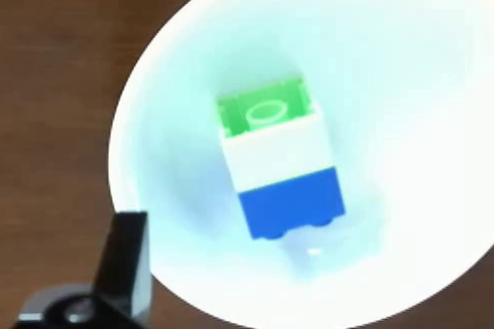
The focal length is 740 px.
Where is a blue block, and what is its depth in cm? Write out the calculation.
Position in the image: (298, 202)
Edges: (246, 219), (340, 192)
Apparent size = sqrt((340 - 246)^2 + (219 - 192)^2) = 98 px
Real size: about 3.0 cm
Depth = focal length * real size / apparent size = 740 * 3.0 / 98 = 22.7 cm
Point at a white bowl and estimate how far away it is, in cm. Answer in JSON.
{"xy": [361, 13], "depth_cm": 22.6}
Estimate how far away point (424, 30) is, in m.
0.228
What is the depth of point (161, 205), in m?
0.236
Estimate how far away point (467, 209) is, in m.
0.248
